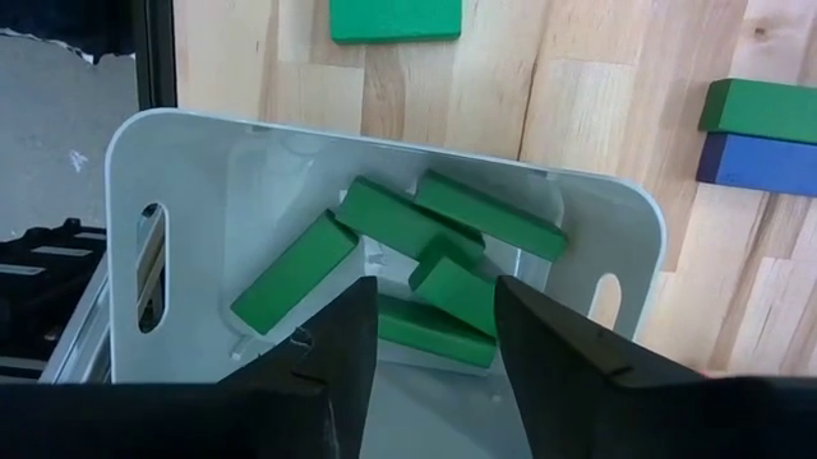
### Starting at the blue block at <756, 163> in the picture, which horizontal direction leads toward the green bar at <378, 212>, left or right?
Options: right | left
left

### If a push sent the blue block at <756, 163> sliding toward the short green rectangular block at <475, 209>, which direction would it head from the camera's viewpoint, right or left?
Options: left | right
left

